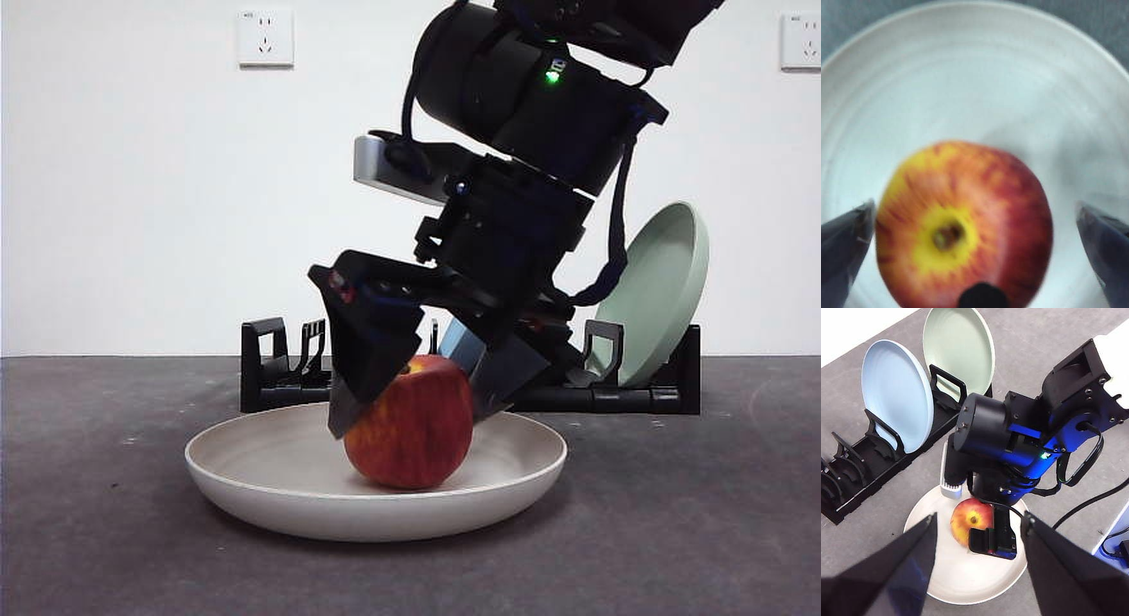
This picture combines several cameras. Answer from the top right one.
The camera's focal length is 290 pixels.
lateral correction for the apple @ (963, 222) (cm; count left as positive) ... 0.5
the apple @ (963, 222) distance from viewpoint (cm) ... 9.6
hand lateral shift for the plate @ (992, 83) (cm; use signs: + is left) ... -0.9
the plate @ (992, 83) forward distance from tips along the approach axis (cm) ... 5.8
